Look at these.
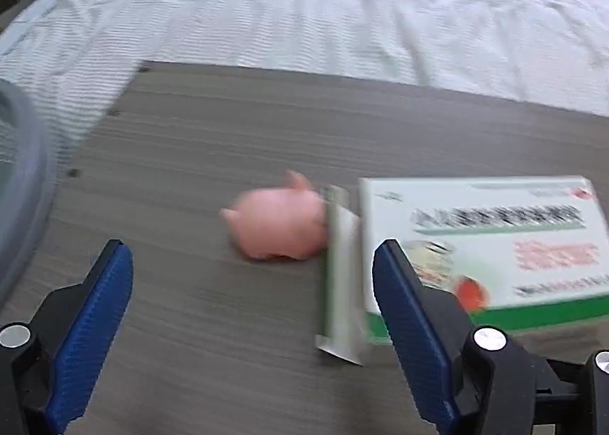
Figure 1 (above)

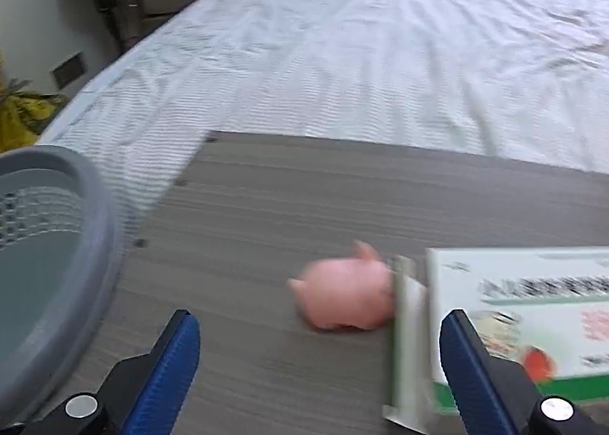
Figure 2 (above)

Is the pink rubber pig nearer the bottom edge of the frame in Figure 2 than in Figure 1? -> yes
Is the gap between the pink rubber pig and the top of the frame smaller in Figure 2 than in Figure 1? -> no
